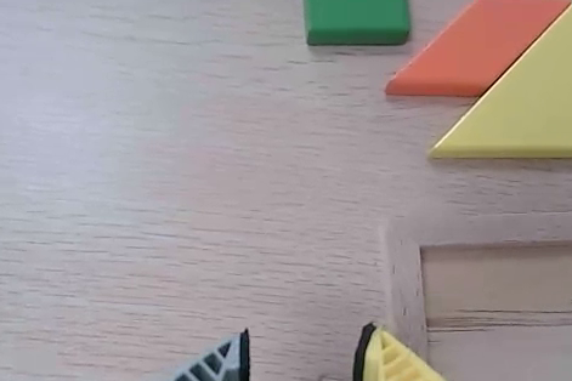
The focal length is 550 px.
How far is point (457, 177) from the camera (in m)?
0.184
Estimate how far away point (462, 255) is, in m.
0.178
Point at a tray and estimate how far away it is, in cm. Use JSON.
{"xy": [405, 288], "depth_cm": 17.6}
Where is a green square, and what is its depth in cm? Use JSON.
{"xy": [356, 10], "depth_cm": 18.9}
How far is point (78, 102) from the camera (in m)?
0.181
